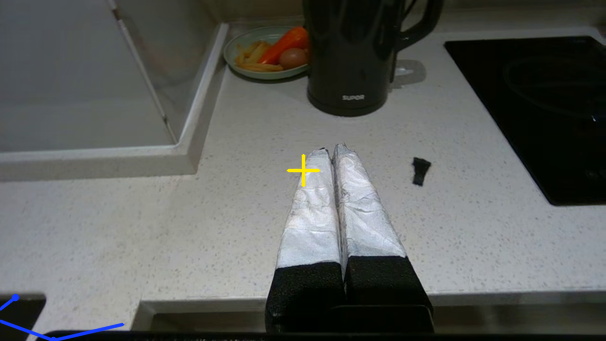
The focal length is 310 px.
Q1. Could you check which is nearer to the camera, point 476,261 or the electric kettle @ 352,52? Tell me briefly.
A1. Looks like point 476,261.

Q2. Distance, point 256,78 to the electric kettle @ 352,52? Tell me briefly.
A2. Roughly 21.7cm.

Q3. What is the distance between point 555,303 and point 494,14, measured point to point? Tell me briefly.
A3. ~62.5cm

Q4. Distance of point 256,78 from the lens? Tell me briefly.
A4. Approximately 58.6cm.

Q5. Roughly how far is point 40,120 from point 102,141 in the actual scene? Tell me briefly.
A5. Straight line: 7.0cm.

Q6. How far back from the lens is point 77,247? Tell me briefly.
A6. Somewhere near 36.8cm.

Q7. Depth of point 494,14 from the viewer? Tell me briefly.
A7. About 68.2cm from the camera.

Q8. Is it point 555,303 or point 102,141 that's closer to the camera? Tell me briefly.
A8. It looks like point 555,303 is nearer.

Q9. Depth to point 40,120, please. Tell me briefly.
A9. Its depth is about 38.2cm.

